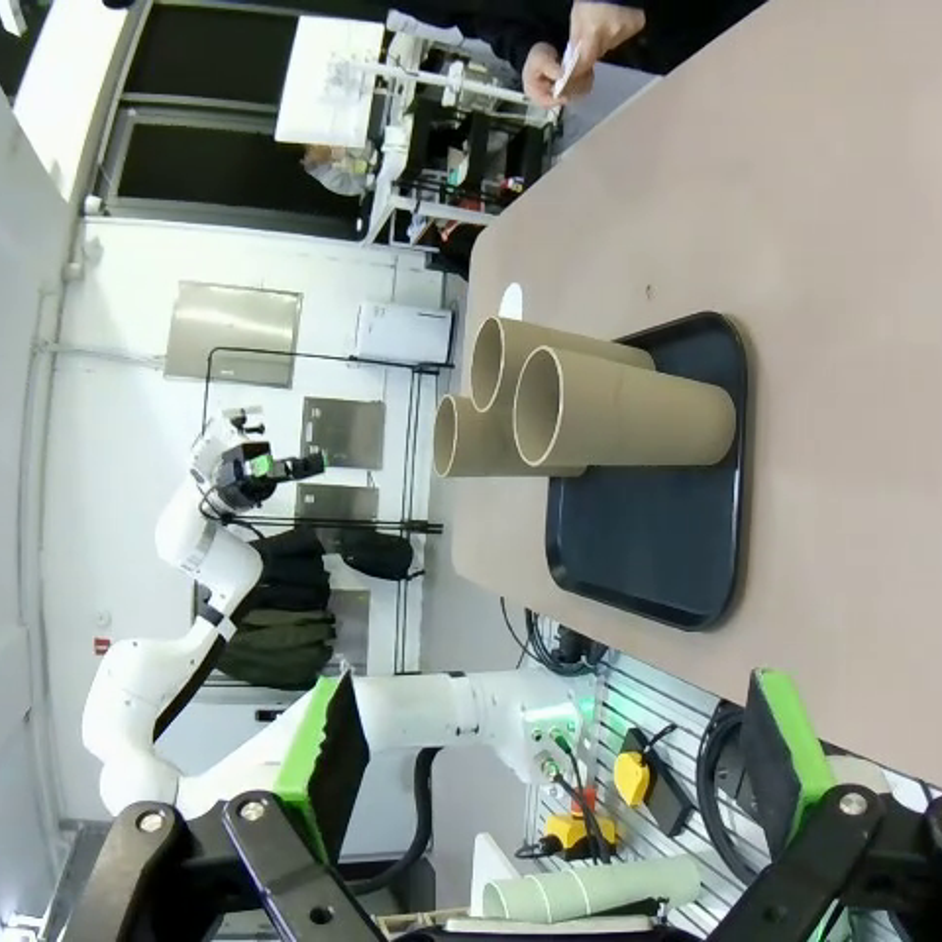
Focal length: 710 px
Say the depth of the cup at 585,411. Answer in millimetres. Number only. 477
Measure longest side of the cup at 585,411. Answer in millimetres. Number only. 170
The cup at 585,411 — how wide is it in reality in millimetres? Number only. 73
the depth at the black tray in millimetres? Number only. 654
